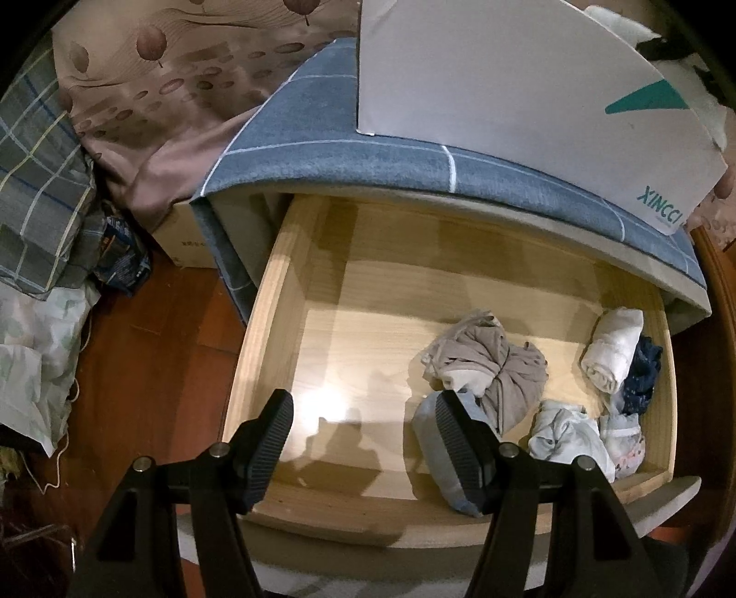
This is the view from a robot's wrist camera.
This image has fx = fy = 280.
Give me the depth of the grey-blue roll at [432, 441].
168 millimetres
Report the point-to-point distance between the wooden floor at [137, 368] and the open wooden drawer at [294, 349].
578 millimetres
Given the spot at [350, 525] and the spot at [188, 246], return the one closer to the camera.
the spot at [350, 525]
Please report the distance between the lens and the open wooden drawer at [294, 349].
226 millimetres
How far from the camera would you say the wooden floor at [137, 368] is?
516 millimetres
